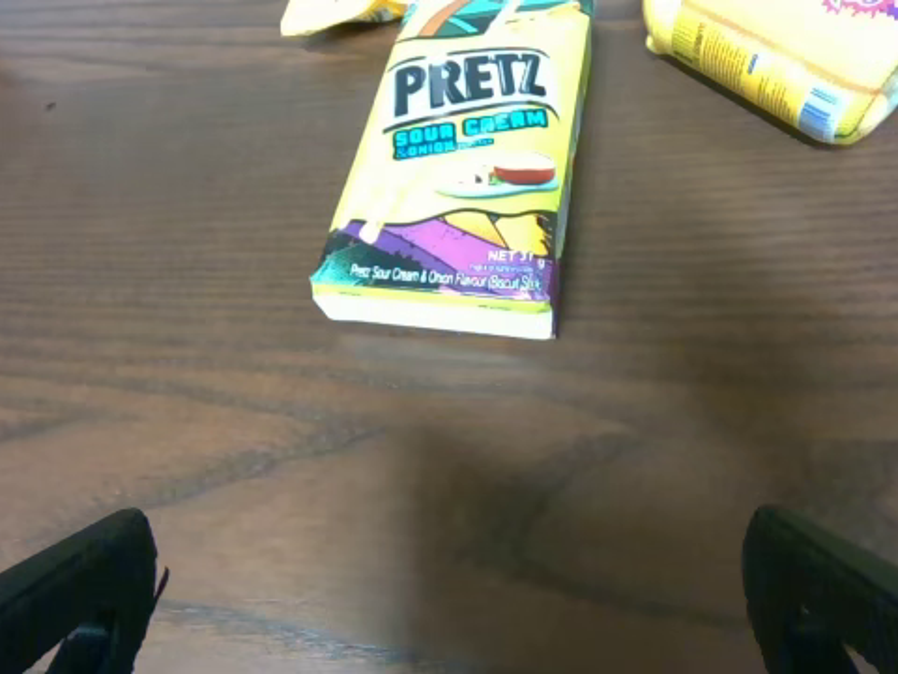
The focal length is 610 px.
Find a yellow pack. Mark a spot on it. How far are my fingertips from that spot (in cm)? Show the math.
Where the fingertips would meet: at (438, 557), depth ≈ 9.5 cm
Yellow pack: at (448, 233), depth ≈ 18.9 cm
Ahead = object depth − fingertip depth = 18.9 − 9.5 = 9.4 cm
Right of the fingertips ≈ 0.3 cm
Down from the fingertips ≈ -6.6 cm
Straight-line distance = √(ahead² + right² + down²) = √(9.4² + 0.3² + (-6.6)²) = 11.5 cm
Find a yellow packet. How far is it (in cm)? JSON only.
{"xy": [825, 58], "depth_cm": 19.4}
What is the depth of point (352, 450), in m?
0.191
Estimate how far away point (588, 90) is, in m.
0.249
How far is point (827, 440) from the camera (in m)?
0.172
